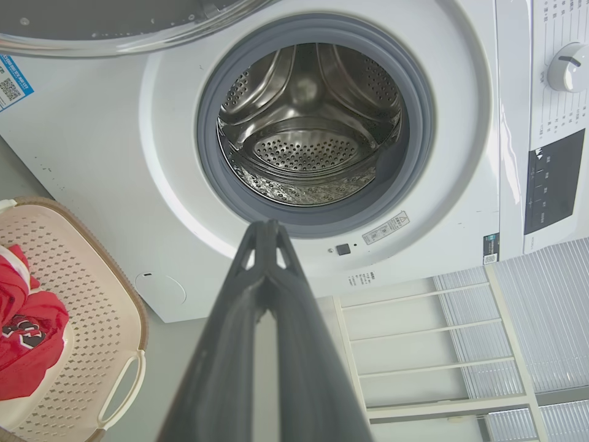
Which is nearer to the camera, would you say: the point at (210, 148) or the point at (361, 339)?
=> The point at (210, 148).
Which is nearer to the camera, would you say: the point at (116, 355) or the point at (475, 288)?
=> The point at (116, 355).
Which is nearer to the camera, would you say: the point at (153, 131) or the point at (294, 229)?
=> The point at (153, 131).
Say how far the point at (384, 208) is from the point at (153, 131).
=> 387 millimetres.
